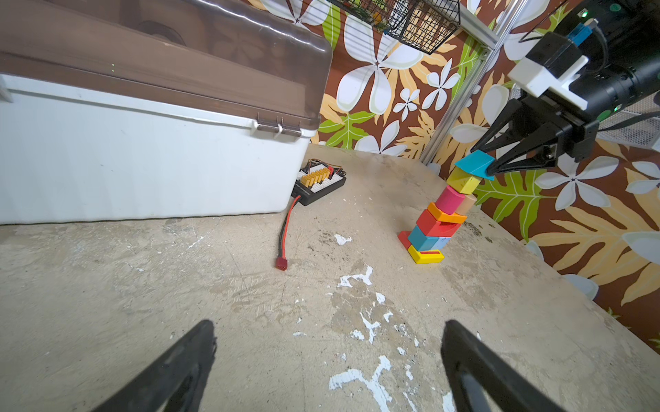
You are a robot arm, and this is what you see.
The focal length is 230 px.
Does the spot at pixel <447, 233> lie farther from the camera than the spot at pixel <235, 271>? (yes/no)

yes

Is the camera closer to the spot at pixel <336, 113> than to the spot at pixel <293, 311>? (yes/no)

no

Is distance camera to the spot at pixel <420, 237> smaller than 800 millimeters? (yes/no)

yes

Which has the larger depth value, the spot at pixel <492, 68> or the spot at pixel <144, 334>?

the spot at pixel <492, 68>

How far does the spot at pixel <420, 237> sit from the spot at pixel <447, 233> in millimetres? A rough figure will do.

about 46 millimeters

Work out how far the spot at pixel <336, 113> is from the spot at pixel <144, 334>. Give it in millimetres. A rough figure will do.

about 593 millimeters

